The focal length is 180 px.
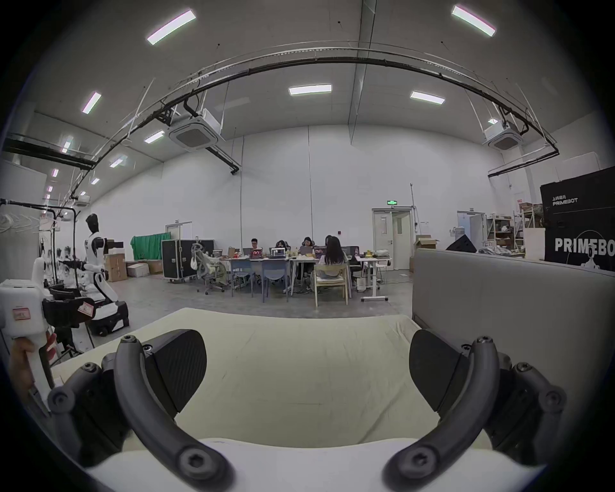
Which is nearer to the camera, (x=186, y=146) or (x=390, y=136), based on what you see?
(x=186, y=146)

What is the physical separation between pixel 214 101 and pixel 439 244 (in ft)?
30.31

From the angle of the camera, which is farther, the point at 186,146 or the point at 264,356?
the point at 186,146

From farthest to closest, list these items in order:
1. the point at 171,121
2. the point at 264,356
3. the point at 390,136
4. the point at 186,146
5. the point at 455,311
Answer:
the point at 390,136, the point at 186,146, the point at 171,121, the point at 264,356, the point at 455,311

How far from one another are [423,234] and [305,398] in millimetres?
6798

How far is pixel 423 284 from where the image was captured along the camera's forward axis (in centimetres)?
103.6

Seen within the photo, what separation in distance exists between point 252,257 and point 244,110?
4.93 meters

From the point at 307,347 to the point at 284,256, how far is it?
125.90 inches

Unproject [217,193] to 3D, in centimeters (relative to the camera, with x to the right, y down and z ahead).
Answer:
(-356.5, -210.4, 653.6)

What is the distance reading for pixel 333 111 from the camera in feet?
17.14

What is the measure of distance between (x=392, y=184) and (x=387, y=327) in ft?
19.93

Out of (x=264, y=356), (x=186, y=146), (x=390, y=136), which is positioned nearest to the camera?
(x=264, y=356)

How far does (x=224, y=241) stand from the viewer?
21.429 ft

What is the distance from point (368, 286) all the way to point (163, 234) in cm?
848.2

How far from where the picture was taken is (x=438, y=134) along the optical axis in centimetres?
541.8

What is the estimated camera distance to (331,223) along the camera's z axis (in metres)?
6.12

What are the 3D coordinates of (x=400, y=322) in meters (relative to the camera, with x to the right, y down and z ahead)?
(0.667, 0.542, 1.130)

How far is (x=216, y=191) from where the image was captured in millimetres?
6542

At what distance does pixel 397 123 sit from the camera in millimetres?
5490

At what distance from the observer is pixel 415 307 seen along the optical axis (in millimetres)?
1136

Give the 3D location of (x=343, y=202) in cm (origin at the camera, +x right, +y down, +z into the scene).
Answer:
(122.5, -149.1, 607.1)

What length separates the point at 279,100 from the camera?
4.52 meters
